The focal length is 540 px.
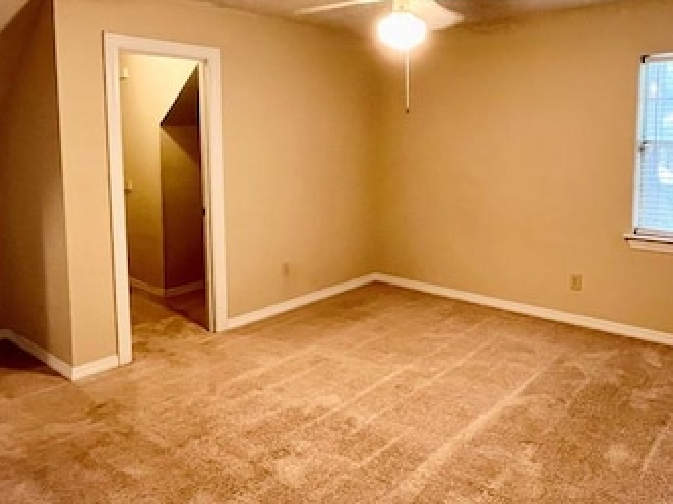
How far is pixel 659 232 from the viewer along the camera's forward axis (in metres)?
3.45

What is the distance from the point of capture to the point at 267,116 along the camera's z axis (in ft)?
14.1

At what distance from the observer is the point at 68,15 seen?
3.21m

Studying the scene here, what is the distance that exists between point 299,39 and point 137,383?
274 centimetres

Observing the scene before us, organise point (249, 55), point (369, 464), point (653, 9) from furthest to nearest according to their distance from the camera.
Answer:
point (249, 55) > point (653, 9) > point (369, 464)

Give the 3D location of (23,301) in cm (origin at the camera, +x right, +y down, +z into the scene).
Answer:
(-208, 28, 420)

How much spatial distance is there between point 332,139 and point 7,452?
3.03 m

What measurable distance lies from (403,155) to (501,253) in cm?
133

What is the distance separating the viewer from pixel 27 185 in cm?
385

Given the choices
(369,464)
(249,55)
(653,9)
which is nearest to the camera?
(369,464)

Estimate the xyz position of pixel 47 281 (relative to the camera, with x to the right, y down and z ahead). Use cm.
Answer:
(-174, 13, 377)

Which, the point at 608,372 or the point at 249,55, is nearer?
the point at 608,372

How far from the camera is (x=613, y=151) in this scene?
352 cm

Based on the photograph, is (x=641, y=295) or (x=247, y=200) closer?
(x=641, y=295)

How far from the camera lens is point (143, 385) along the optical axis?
11.5 feet

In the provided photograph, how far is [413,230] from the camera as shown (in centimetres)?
504

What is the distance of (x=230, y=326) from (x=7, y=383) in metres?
1.33

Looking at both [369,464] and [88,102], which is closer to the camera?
[369,464]

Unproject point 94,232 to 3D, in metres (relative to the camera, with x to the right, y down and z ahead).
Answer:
(-1.42, -0.16, 3.60)

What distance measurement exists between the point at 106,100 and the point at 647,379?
3.65m

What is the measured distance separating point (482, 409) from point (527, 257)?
1681 millimetres

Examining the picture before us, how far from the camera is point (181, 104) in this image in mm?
4992

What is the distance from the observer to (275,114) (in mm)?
4340
